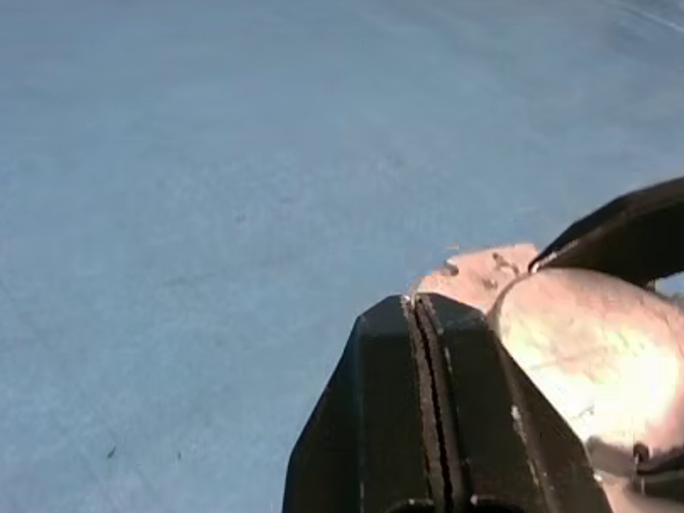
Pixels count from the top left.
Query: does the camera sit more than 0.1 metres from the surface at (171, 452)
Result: Yes.
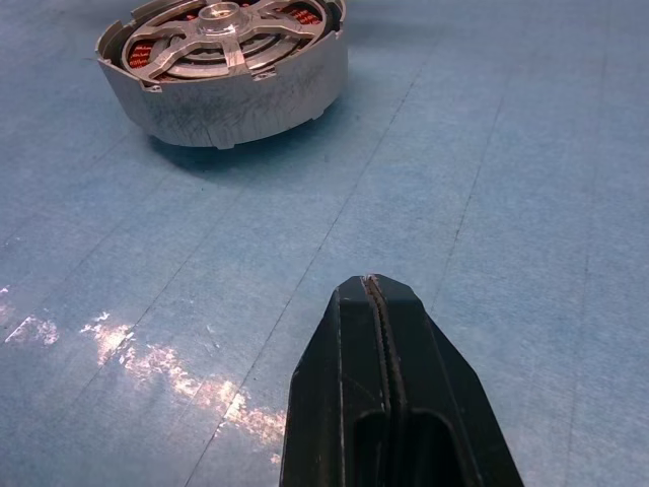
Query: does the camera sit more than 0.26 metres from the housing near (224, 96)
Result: No.
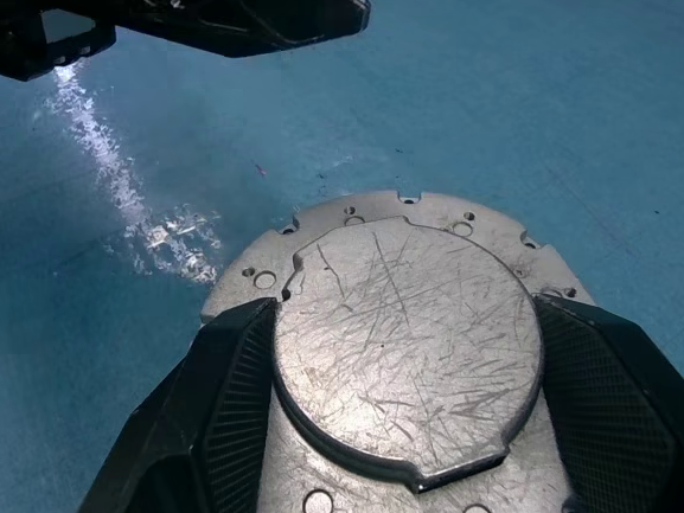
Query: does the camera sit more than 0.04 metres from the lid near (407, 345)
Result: Yes.
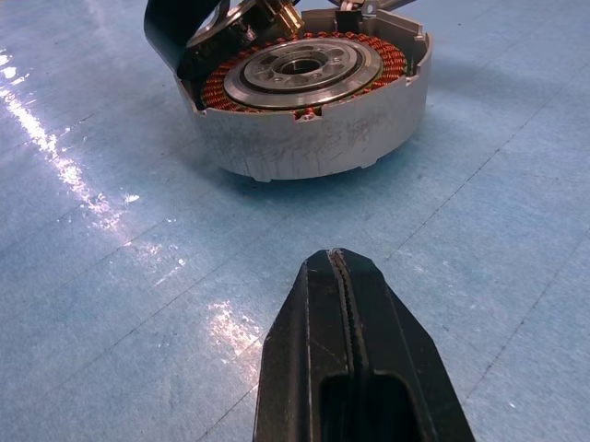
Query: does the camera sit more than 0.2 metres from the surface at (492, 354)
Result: No.
